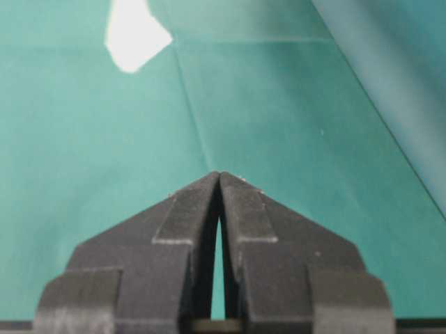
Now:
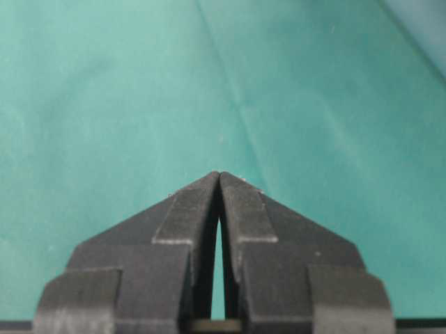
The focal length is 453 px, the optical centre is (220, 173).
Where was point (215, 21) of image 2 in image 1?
[199, 127]
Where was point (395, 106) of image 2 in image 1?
[378, 227]
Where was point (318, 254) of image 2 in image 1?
on the gripper
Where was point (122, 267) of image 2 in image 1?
on the gripper
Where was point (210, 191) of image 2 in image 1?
on the gripper
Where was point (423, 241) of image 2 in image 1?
out of view
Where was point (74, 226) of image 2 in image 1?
out of view
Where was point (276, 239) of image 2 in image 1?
on the gripper
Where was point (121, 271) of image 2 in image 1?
on the gripper
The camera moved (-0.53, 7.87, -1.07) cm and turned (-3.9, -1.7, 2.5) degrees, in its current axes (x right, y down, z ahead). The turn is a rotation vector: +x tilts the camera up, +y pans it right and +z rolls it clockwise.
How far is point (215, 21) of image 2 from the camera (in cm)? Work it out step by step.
In image 1: (199, 127)
Lens distortion: small
Without the rotation = (199, 127) rotated by (3.9, 1.7, -2.5) degrees = (210, 96)
Shift in y = 96 - 21 = 75 px
Pixels from centre = 96 - 173 = -77 px
Depth = (focal length * move down - pixels from centre * move ahead) / shift = (453 * 7.87 - (-77) * (-1.07)) / 75 = (3565.11 - 82.39) / 75 = 3482.72 / 75 = 46.4 cm
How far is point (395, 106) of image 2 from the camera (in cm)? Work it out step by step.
In image 1: (378, 227)
Lens distortion: small
Without the rotation = (378, 227) rotated by (3.9, 1.7, -2.5) degrees = (394, 189)
Shift in y = 189 - 106 = 83 px
Pixels from centre = 189 - 173 = 16 px
Depth = (focal length * move down - pixels from centre * move ahead) / shift = (453 * 7.87 - 16 * (-1.07)) / 83 = (3565.11 - (-17.12)) / 83 = 3582.23 / 83 = 43.2 cm
